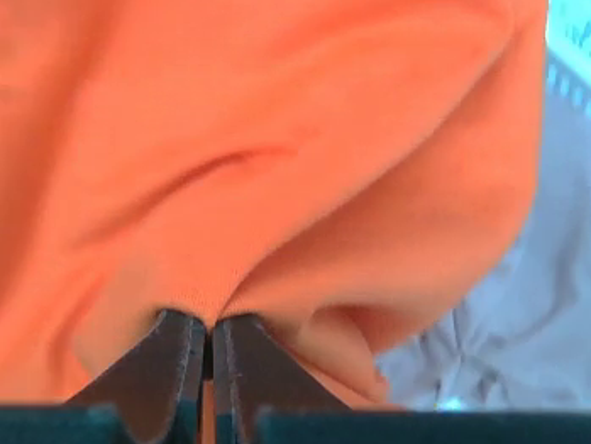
nearer of point column 173, row 280 and point column 547, row 402:
Point column 173, row 280
point column 293, row 316 depth estimate:
126 millimetres
point column 590, row 224 observed depth:
408 millimetres
point column 276, row 356 depth value:
97 millimetres
distance from camera to point column 407, row 416:
35 millimetres
camera-to-point column 200, row 334 distance:
108 millimetres
